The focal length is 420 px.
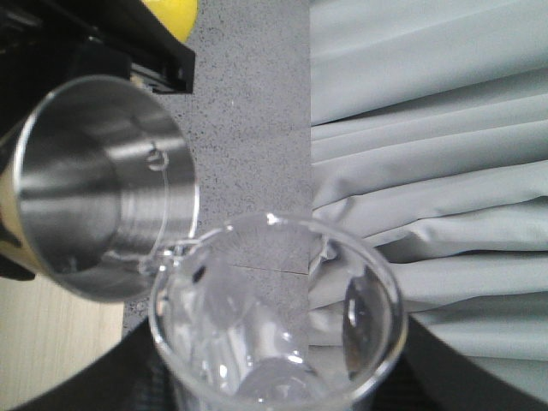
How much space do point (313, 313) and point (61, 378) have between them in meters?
0.144

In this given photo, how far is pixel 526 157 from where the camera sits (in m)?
0.456

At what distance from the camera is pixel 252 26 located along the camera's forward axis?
1.485 ft

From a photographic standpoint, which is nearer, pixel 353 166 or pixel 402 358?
pixel 402 358

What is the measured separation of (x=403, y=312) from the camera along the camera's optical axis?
0.090 metres

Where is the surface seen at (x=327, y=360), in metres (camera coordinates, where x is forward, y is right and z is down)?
(0.120, 0.014, 0.046)

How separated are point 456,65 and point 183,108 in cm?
34.6

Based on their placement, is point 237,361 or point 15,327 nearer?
point 237,361

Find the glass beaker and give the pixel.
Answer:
(274, 318)

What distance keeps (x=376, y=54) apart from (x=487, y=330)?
0.359 m

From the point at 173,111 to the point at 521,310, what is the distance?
38.6 centimetres

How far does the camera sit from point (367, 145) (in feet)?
1.743

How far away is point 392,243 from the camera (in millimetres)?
482

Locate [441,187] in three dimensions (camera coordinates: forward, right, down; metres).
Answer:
(0.478, 0.186, -0.010)

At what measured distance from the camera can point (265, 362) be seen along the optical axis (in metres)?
0.120

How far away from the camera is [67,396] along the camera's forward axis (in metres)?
0.065

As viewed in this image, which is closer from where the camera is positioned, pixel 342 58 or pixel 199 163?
pixel 199 163

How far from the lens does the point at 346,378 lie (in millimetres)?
108
